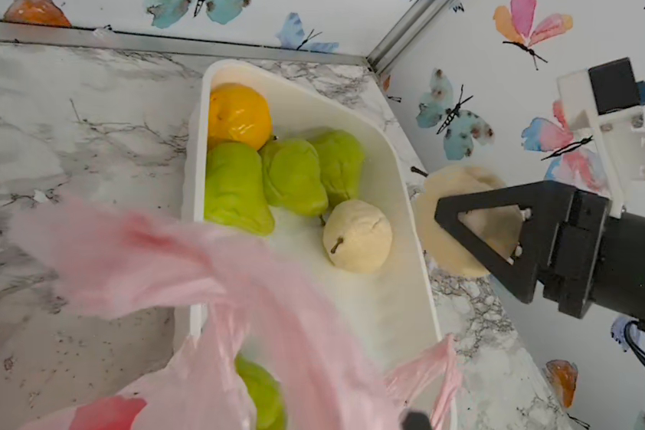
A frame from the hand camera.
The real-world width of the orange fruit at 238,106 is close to 0.057 m.
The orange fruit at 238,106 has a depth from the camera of 0.492 m.
